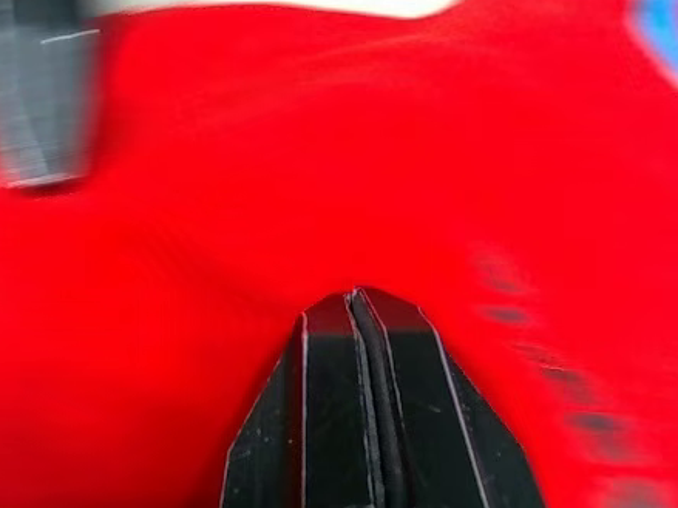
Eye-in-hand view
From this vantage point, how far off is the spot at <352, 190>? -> 11.2cm.
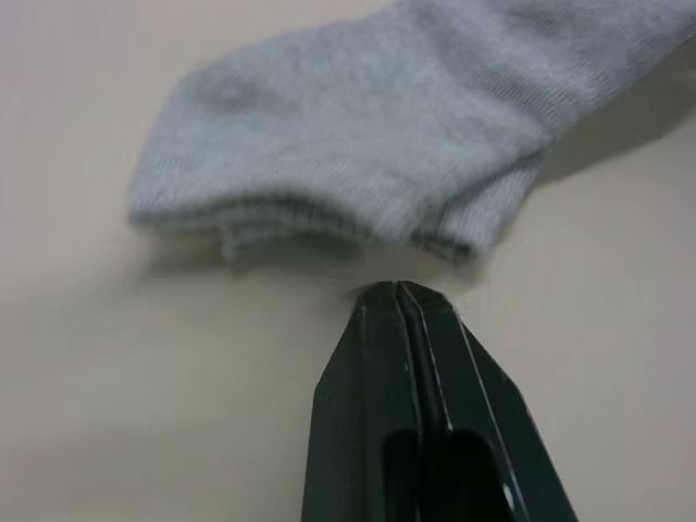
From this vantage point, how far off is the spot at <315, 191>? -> 8.4cm.
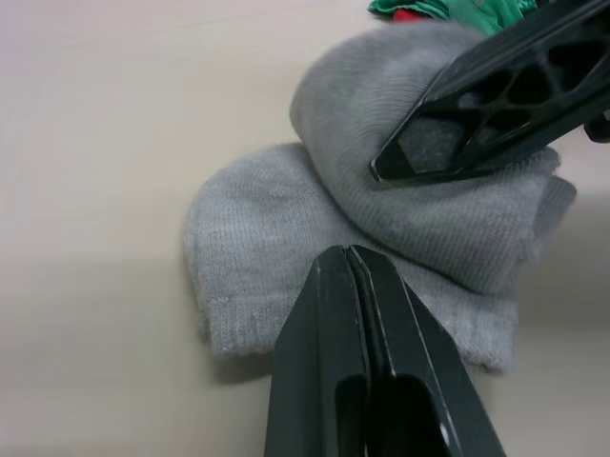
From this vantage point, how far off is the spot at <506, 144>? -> 8.4cm.
